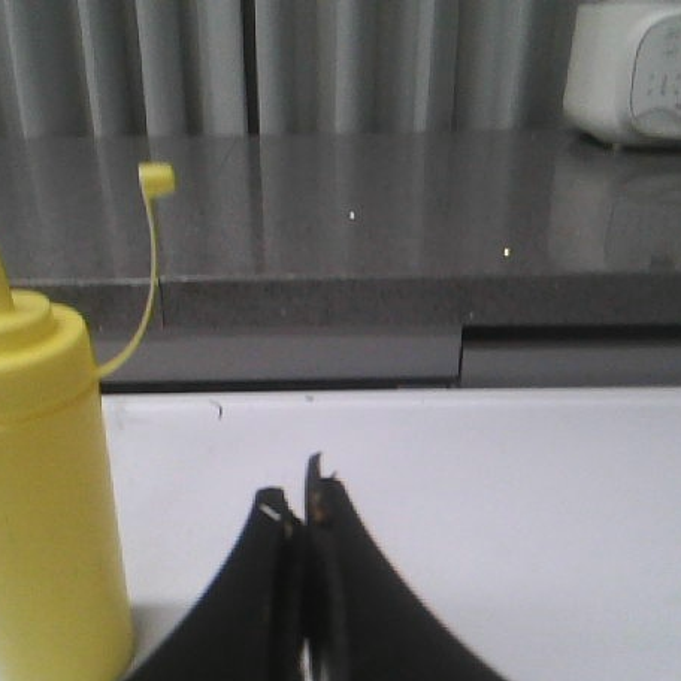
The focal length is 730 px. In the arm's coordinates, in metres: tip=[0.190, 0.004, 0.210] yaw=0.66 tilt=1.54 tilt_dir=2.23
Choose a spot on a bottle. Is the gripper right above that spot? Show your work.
Bottle: at (9, 369)
Spot straight below the gripper: below the image
Gap right in the image ≈ -0.104 m
Gap up in the image ≈ 0.139 m
Image right, in the arm's axes = (cos(yaw), sin(yaw)) = (cos(0.66), sin(0.66)) = (0.790, 0.613)
Image up, in the arm's axes = (-sin(yaw), cos(yaw)) = (-0.613, 0.790)
Move = gap right × image right + gap up × image up = -0.104 × (0.790, 0.613) + 0.139 × (-0.613, 0.790) = (-0.167, 0.046) m
New position = tip + move = (0.190, 0.004) + (-0.167, 0.046) = (0.023, 0.050) m
Length of the move = √((-0.167)² + 0.046²) = 0.173 m
Lined up (within 0.02 m)? 0.173 ≥ 0.02, so no
